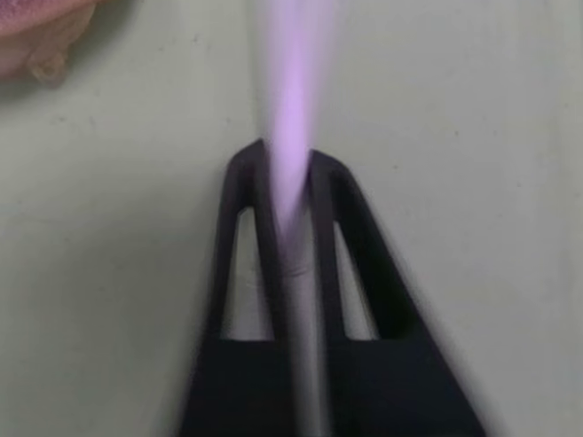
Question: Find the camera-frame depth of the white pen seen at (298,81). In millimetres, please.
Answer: 120 mm

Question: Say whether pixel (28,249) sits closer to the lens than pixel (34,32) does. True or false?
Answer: False

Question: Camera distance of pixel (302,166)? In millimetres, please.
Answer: 119 mm

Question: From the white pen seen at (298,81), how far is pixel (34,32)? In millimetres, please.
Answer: 54 mm

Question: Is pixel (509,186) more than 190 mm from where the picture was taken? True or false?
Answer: False

